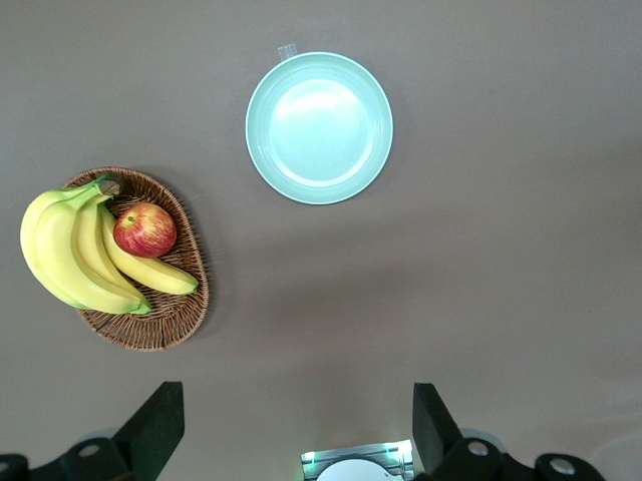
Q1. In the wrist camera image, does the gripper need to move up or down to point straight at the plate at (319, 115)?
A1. Up

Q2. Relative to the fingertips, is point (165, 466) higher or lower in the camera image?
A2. Lower

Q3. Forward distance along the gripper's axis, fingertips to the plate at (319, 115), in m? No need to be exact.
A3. 0.39 m

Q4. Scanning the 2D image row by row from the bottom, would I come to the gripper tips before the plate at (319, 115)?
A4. Yes

